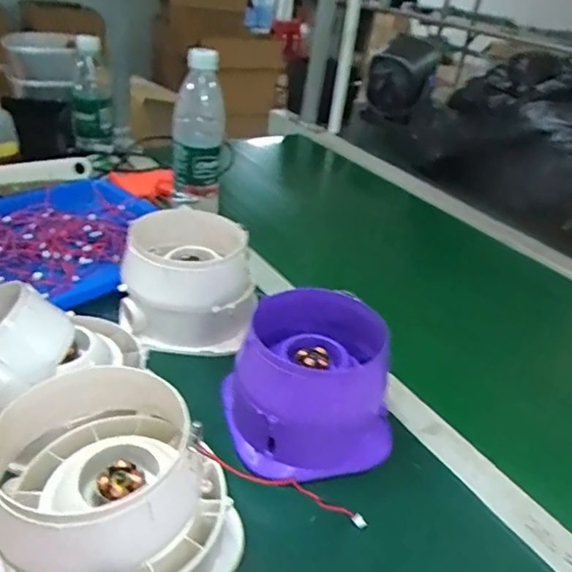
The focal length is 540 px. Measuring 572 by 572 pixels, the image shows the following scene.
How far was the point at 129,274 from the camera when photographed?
20.21 inches

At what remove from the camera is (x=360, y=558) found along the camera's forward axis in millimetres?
377

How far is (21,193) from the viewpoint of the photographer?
0.73 metres

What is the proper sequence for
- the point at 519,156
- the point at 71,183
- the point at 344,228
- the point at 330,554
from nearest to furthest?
the point at 330,554
the point at 71,183
the point at 519,156
the point at 344,228

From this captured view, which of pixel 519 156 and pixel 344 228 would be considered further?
pixel 344 228

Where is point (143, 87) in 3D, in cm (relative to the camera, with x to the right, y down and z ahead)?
(-31.1, -43.1, 116.8)

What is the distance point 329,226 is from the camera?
1234mm

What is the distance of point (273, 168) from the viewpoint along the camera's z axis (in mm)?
1295

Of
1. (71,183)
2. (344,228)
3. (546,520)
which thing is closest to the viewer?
(546,520)

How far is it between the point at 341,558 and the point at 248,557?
0.217 feet

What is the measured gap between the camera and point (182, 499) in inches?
12.35

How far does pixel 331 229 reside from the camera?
1.23 m

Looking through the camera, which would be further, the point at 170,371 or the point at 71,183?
the point at 71,183

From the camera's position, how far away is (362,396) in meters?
0.42

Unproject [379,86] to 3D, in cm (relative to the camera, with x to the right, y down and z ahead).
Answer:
(22.3, -47.6, 128.5)

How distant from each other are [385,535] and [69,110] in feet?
2.68

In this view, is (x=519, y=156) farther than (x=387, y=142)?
No

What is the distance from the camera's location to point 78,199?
76.0 centimetres

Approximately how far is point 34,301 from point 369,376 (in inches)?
10.25

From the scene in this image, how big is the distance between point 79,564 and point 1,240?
0.46 meters

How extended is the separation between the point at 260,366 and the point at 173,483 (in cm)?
12.6

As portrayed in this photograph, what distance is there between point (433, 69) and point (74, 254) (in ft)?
3.12

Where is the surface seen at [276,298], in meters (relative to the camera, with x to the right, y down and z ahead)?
(-0.009, 0.010, 0.465)
